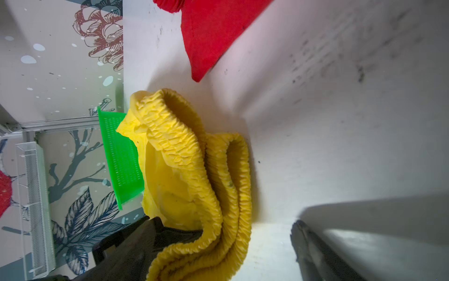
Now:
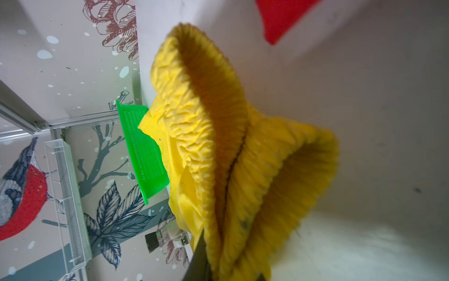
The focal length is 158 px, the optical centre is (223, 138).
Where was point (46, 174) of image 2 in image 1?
[13, 178]
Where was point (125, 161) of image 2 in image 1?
[102, 167]
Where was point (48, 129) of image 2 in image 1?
[21, 131]
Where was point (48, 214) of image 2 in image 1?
[10, 221]
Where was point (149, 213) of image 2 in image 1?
[123, 221]
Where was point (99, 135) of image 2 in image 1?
[75, 140]
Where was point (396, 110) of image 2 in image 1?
[248, 119]
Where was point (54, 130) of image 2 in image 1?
[27, 132]
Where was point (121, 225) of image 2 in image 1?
[91, 234]
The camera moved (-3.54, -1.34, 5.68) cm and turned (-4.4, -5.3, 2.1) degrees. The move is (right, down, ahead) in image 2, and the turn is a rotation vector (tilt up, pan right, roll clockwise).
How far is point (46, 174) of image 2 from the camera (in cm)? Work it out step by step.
Same point in image 1: (13, 178)
Lens distortion: small
With the camera's turn undone = (13, 178) rotated by (4.4, 5.3, -2.1) degrees = (53, 168)
Parallax in x = 53 - 46 = 7 px, too small to triangulate
Depth ≈ 64.8 cm
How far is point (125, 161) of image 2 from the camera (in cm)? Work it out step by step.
Same point in image 1: (102, 167)
Lens distortion: small
With the camera's turn undone = (102, 167) rotated by (4.4, 5.3, -2.1) degrees = (126, 157)
Parallax in y = 157 - 161 = -4 px, too small to triangulate
Depth ≈ 77.4 cm
